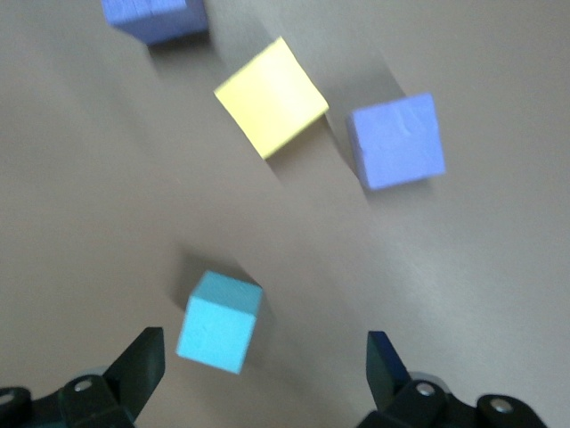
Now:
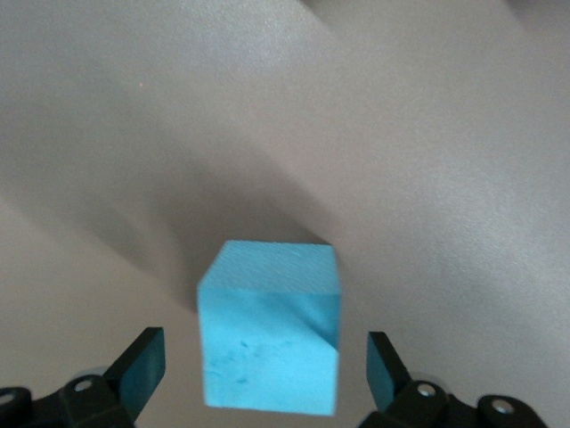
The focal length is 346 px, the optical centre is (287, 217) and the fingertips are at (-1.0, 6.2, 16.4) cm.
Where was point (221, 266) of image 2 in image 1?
[203, 287]
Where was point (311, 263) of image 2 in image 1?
[248, 296]
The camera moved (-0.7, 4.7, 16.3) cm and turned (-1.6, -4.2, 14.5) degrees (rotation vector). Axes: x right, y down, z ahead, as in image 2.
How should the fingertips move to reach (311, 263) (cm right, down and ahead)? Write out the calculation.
Match in image 1: (248, 296)
Lens distortion: small
Corrected for the turn = (248, 296) rotated by (1.6, 4.2, -14.5) degrees = (293, 290)
Shift in y = 290 - 263 = 27 px
Pixels from centre = 290 - 217 = 73 px
Depth = (focal length × move down - pixels from centre × move ahead) / shift = (346 × 4.7 - 73 × 16.3) / 27 = (1626.2 - 1189.9) / 27 = 436.3 / 27 = 16.2 cm
Right of the camera = (x - centre x) × depth / focal length = (311 - 287) × 16.2 / 346 = 1.1 cm
Down from the camera = (y - centre y) × depth / focal length = (263 - 217) × 16.2 / 346 = 2.2 cm
Offset = (right, down, depth) - fingertips = (1.1, 2.2, 16.2) - (-1.0, 6.2, 16.4) = (2.1, -4.0, -0.2) cm
Between the fingers? no
